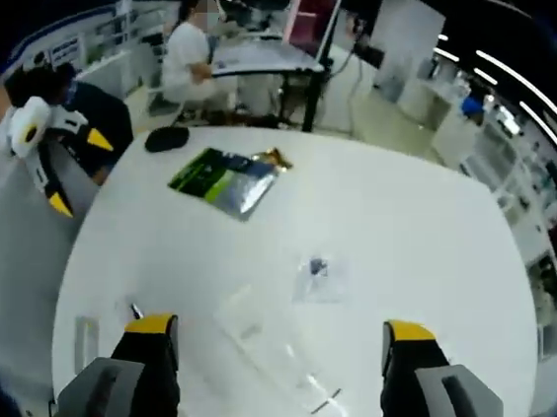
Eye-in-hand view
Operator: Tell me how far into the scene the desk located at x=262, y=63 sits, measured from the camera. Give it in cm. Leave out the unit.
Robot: 41.3
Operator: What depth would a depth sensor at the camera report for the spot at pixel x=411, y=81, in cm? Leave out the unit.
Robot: 227.4
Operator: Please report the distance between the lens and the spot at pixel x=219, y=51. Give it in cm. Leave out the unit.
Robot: 51.1
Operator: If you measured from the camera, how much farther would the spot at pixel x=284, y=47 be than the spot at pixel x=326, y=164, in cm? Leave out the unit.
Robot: 11.0
